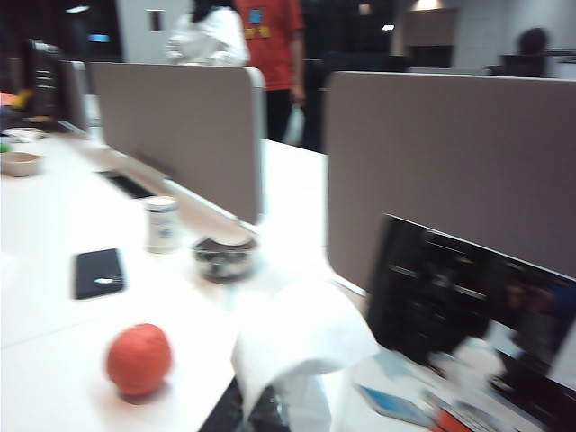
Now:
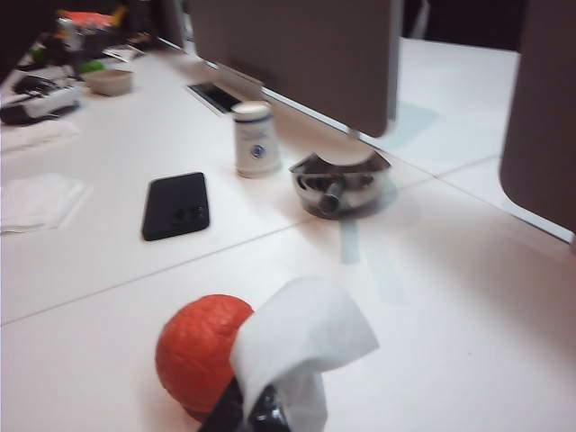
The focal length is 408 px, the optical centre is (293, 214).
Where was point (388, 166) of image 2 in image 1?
[259, 246]
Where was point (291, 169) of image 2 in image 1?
[190, 247]
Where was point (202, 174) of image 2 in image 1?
[118, 249]
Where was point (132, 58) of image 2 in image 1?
[37, 138]
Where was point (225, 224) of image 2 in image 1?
[139, 286]
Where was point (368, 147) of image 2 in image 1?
[246, 231]
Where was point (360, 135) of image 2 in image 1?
[241, 222]
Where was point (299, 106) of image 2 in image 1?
[197, 197]
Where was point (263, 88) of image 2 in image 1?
[167, 181]
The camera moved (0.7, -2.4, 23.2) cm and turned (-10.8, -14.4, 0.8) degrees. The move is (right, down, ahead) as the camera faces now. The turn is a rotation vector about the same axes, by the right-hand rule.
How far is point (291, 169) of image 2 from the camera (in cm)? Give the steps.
Same point in image 1: (190, 247)
Lens distortion: small
With the camera's turn undone = (190, 247) rotated by (10.8, 14.4, -0.8) degrees = (295, 170)
Shift in x = 295 - 291 = 4 px, too small to triangulate
Depth: about 51.4 cm
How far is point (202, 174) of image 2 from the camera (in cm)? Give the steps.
Same point in image 1: (118, 249)
Lens distortion: small
With the camera's turn undone = (118, 249) rotated by (10.8, 14.4, -0.8) degrees = (230, 173)
Shift in x = 230 - 202 = 28 px
Pixels from centre = 230 - 293 = -63 px
Depth = (focal length * move right - pixels from centre * move ahead) / shift = (408 * 0.7 - (-63) * 23.2) / 28 = (285.6 - (-1461.6)) / 28 = 1747.2 / 28 = 62.4 cm
